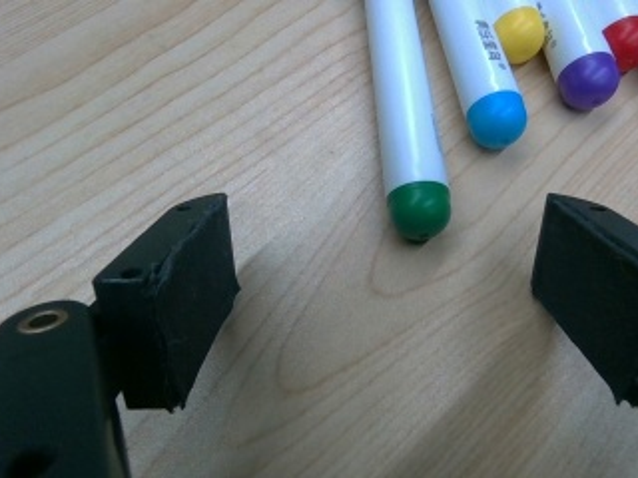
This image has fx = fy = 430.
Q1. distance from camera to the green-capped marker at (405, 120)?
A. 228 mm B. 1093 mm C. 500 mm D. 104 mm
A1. D.

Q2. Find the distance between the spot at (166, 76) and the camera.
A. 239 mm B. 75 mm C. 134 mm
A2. C.

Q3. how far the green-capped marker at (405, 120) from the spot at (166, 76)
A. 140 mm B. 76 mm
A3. B.

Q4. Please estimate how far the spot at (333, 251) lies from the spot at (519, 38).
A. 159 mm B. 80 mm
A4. B.

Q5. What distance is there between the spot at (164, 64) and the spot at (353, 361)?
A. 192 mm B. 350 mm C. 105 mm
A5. C.

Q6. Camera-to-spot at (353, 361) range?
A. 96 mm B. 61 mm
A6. A.

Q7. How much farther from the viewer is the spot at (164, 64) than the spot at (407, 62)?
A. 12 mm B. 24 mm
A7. B.

